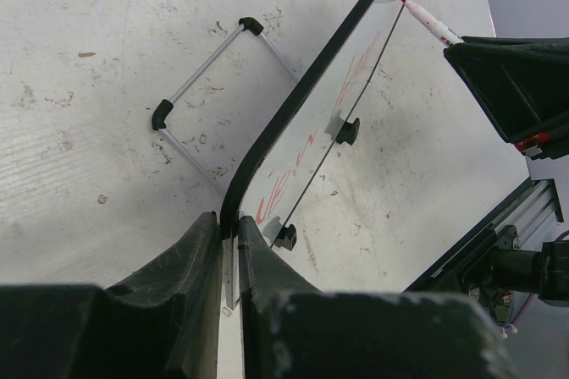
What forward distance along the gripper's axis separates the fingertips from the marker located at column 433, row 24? Approximately 18.6 centimetres.
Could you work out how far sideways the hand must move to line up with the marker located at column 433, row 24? Right 14.9 centimetres.
